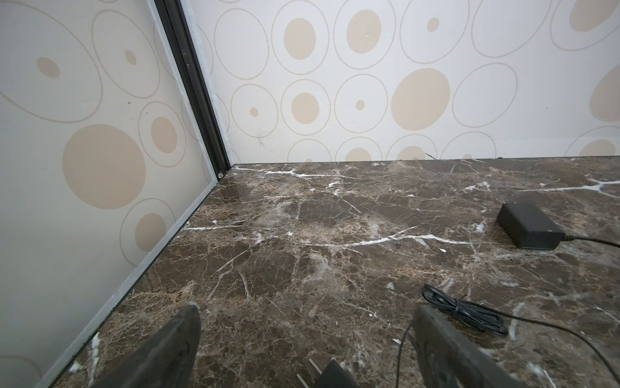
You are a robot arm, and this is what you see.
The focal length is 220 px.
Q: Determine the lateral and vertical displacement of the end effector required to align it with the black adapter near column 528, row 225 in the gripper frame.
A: 24.6 centimeters to the right and 4.8 centimeters down.
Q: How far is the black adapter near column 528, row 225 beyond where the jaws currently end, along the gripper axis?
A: About 13.4 centimeters.
